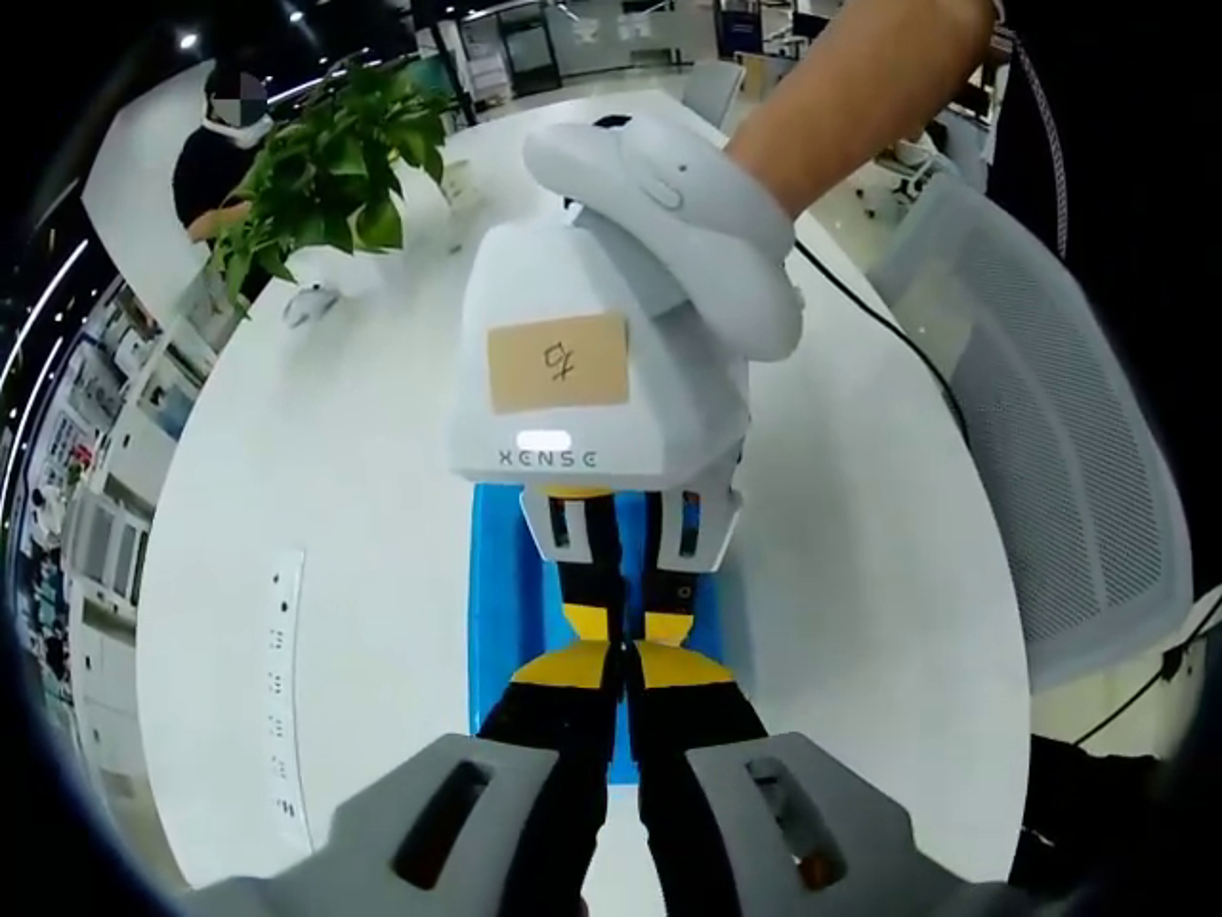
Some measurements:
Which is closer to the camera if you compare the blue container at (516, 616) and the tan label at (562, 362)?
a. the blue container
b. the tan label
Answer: b
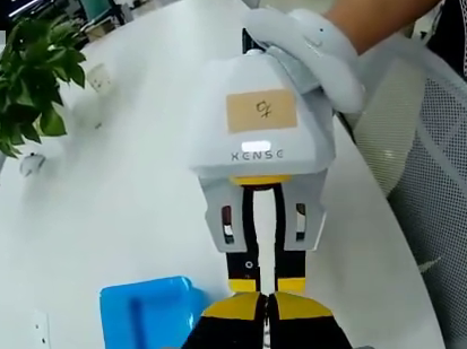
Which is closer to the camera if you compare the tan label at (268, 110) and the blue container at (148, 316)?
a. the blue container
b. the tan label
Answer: b
